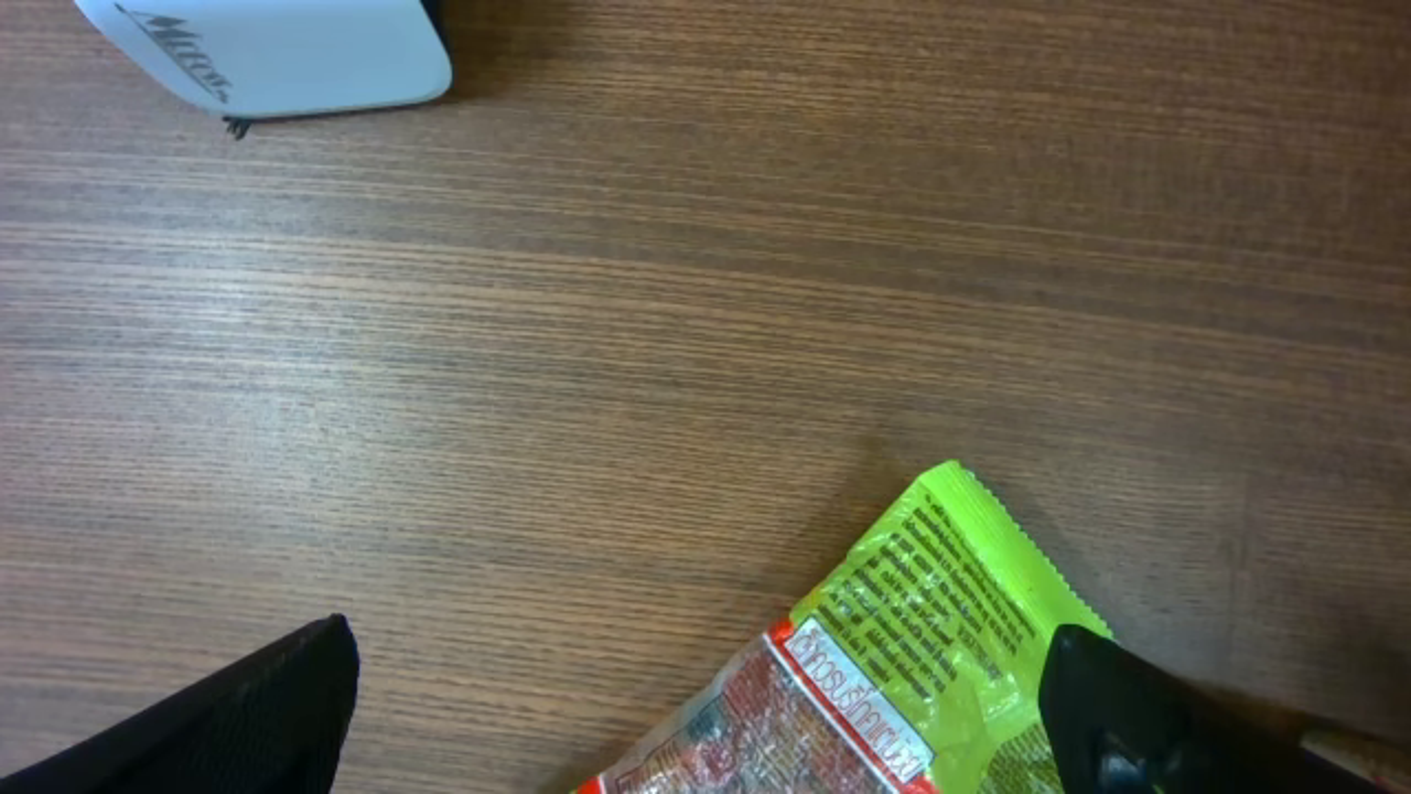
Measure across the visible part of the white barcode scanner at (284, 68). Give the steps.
Physical size ≈ 8.7 cm
Endpoints: (142, 68), (450, 68)
Size in pixels = 450 - 142 = 308 px
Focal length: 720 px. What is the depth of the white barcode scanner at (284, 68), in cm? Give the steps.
Distance from the camera = focal length · physical size / size in pixels = 720 · 8.7 / 308 = 20.3 cm
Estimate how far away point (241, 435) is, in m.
0.23
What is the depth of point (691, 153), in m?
0.23
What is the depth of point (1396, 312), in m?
0.23
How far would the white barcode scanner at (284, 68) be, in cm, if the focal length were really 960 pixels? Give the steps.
Distance from the camera = focal length · physical size / size in pixels = 960 · 8.7 / 308 = 27.1 cm
